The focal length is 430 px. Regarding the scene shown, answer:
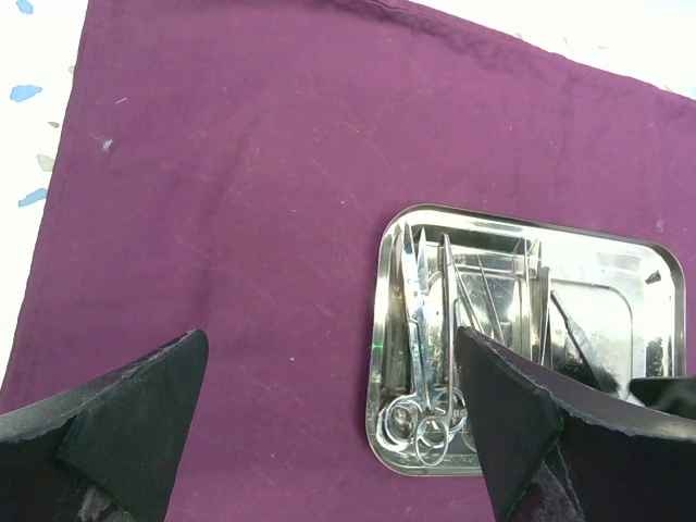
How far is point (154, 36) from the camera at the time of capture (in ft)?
0.798

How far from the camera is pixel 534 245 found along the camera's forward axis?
11.74 inches

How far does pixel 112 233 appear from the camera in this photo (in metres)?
0.227

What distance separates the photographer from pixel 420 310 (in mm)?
269

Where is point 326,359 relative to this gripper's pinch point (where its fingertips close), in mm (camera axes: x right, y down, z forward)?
(-9, 32, 103)

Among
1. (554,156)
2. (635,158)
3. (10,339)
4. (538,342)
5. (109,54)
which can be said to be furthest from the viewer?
(635,158)

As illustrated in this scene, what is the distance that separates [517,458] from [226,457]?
183 mm

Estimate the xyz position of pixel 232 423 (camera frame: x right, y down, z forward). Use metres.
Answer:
(-0.068, 0.088, 0.234)

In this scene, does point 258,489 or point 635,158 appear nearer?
point 258,489

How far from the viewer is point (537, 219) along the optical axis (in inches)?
11.88

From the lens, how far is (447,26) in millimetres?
298

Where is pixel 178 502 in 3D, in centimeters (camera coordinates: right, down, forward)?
(-9.4, 12.7, 22.3)

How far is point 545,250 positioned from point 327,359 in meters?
0.172

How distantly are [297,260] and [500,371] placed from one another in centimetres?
16.6

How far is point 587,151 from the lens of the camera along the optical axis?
1.051 ft

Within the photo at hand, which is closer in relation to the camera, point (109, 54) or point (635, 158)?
point (109, 54)

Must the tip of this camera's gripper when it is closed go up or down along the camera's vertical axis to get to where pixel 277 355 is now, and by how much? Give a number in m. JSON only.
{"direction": "down", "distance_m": 0.028}

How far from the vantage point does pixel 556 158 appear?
12.27 inches

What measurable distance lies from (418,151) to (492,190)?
0.060 m

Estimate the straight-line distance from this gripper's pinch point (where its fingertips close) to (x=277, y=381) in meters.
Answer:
0.110

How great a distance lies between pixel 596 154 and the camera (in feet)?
1.058

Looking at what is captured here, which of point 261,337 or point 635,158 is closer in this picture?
point 261,337

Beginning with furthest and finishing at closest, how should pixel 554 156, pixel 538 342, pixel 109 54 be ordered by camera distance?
pixel 554 156, pixel 538 342, pixel 109 54

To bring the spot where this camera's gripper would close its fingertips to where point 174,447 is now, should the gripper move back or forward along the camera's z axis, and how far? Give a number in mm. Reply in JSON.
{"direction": "back", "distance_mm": 30}

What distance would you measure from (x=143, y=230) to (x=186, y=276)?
35 mm

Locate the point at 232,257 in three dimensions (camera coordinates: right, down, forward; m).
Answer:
(-0.071, -0.004, 0.243)

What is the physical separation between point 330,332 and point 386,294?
0.139 ft
